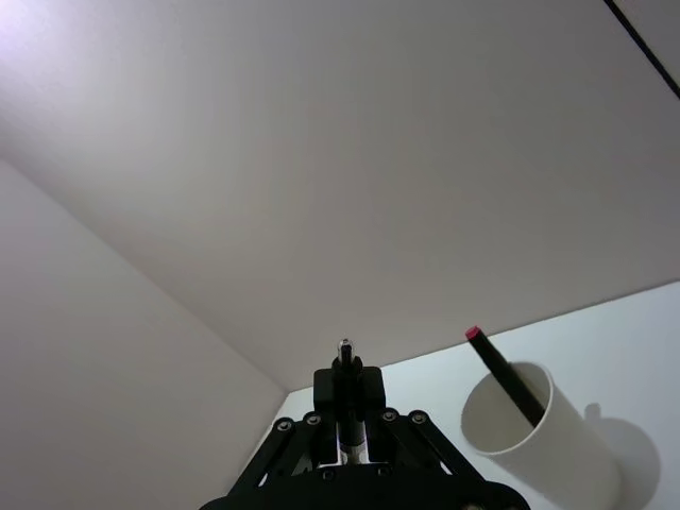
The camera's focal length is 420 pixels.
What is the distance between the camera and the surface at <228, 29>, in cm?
46.4 cm.
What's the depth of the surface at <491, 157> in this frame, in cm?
43.7 cm.
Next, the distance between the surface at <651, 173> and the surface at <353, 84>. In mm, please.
299 mm.
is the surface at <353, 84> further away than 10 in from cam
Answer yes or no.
Yes.
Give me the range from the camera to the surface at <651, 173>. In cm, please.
38.0 cm.
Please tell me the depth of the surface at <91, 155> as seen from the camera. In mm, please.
741 mm.
